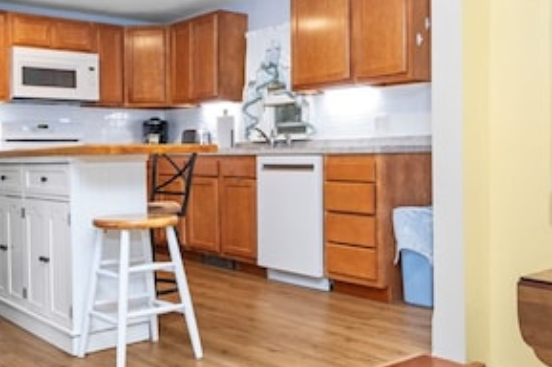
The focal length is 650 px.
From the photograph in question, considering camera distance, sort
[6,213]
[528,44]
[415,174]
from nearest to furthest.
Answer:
[528,44], [6,213], [415,174]

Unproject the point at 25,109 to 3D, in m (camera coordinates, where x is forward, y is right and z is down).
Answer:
(5.71, -2.23, -0.66)

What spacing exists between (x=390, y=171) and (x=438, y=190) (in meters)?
1.18

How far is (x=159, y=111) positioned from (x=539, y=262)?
4.70 m

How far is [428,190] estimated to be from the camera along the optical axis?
4.12 meters

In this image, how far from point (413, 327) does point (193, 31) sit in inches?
139

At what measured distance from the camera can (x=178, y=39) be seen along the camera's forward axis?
5940 mm

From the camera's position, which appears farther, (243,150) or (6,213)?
(243,150)

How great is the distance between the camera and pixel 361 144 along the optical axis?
4.23 meters

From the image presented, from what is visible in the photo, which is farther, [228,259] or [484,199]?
[228,259]

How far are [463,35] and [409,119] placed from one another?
6.23ft

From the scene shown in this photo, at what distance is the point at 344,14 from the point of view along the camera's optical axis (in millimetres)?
4376

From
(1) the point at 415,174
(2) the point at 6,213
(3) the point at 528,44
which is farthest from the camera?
(1) the point at 415,174

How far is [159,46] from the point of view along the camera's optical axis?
238 inches

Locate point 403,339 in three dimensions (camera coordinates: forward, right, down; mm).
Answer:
(3040, 584, 713)

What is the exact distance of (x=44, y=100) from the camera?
223 inches

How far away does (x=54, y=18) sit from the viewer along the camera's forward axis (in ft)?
18.3

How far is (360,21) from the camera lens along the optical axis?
14.1 feet

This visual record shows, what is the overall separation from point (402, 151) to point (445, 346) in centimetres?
147

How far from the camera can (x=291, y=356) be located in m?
2.78

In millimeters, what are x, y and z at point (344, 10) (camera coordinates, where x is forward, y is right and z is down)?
(4376, 457, -1162)

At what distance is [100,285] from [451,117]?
165 cm
